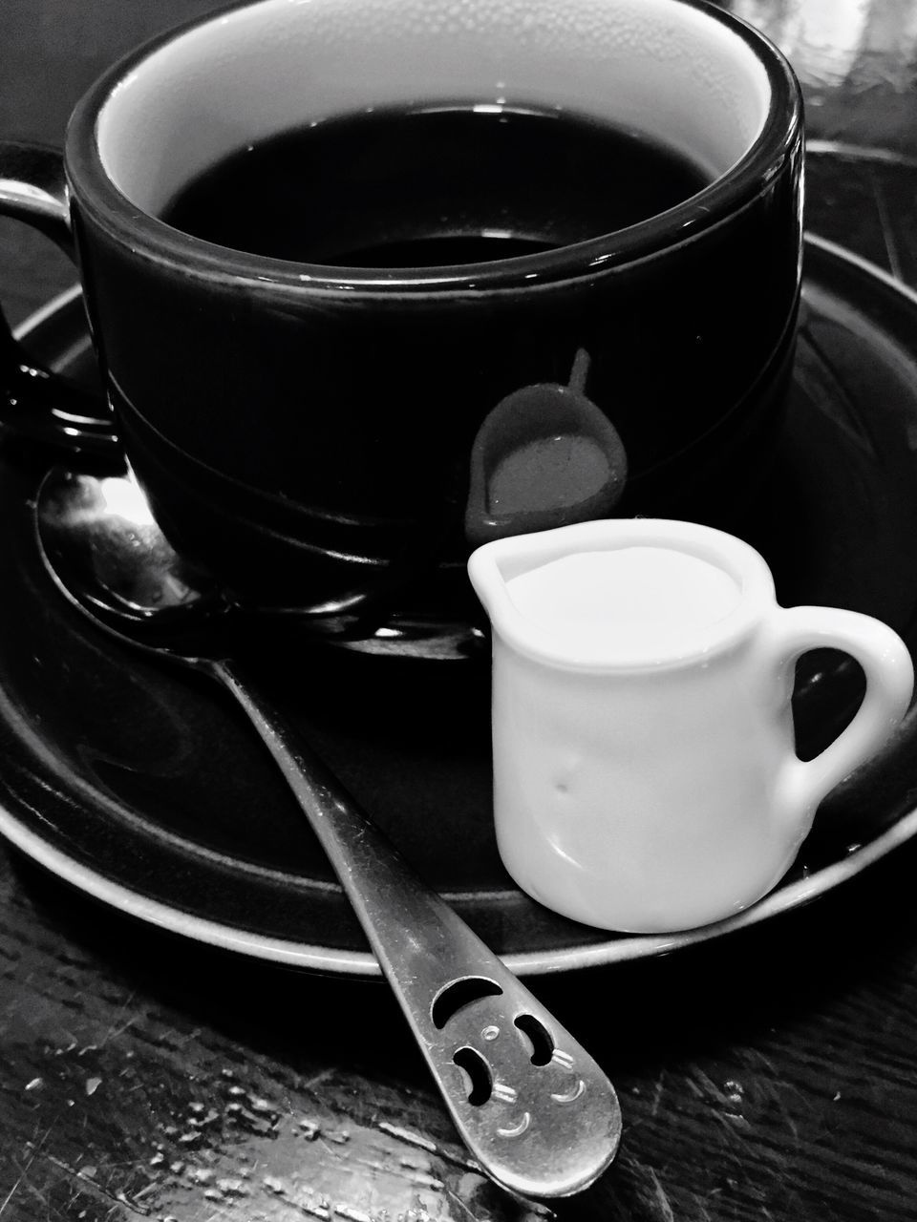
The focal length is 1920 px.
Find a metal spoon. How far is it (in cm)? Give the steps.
Pixel: (397, 916)
Edges: (55, 471), (593, 1179)
Span in pixels = √((593 - 55)² + (1179 - 471)²) = 889 px
Real span ≈ 9.6 cm
Distance from the camera = focal length · real span / span in pixels = 1920 · 9.6 / 889 = 20.7 cm
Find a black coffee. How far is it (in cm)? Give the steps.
Pixel: (431, 187)
Edges: (166, 209), (702, 173)
Span in pixels = √((702 - 166)² + (209 - 173)²) = 537 px
Real span ≈ 7.9 cm
Distance from the camera = focal length · real span / span in pixels = 1920 · 7.9 / 537 = 28.2 cm
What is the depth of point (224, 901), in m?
0.21
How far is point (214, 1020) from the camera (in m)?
0.22
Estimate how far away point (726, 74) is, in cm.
25.2
